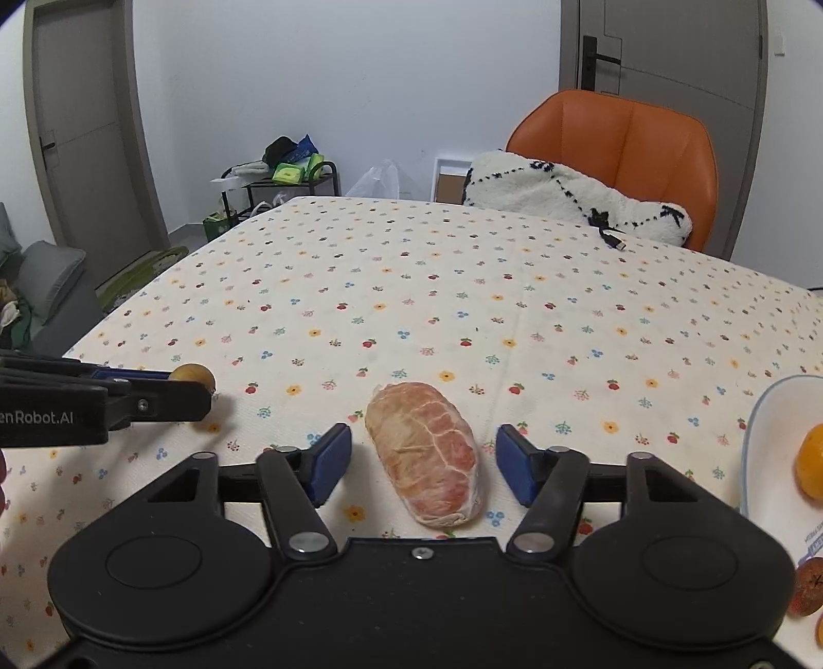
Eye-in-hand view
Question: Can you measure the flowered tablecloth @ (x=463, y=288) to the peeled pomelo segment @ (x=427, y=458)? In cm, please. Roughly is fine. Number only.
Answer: 15

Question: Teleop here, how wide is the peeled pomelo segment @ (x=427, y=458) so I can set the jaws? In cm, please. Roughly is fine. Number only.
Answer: 4

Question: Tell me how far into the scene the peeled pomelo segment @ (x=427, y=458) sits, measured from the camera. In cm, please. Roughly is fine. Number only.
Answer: 14

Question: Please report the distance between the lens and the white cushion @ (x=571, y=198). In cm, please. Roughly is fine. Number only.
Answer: 65

